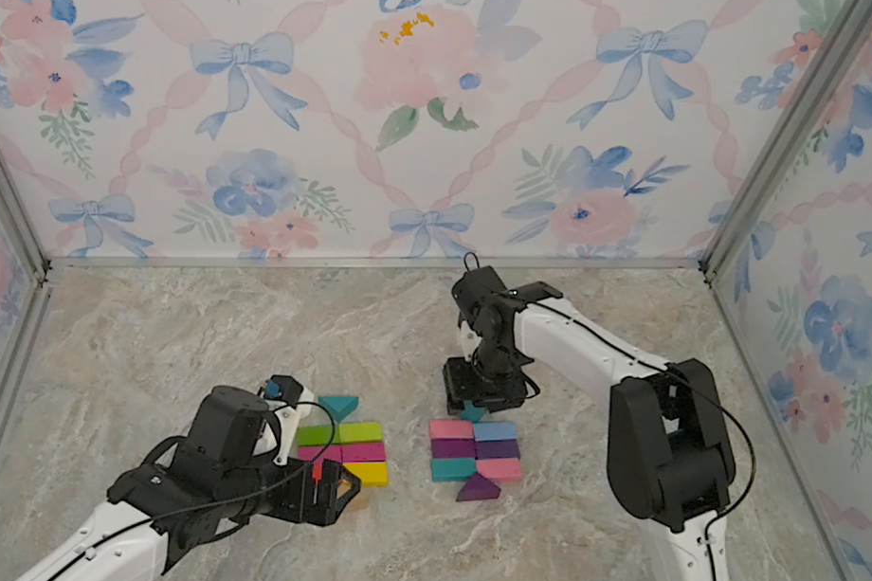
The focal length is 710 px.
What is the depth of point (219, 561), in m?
0.91
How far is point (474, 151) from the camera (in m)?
1.10
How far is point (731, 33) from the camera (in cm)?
95.0
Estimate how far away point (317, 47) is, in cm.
96.9
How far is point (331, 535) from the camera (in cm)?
92.2
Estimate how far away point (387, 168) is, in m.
1.13
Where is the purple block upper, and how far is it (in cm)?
(444, 447), 99.8 cm
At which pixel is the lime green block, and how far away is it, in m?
(353, 432), 1.015 m
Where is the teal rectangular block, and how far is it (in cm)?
(443, 469), 98.6 cm
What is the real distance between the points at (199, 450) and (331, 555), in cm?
34.4
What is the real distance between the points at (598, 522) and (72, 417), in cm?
75.2
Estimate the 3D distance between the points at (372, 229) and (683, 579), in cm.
75.6
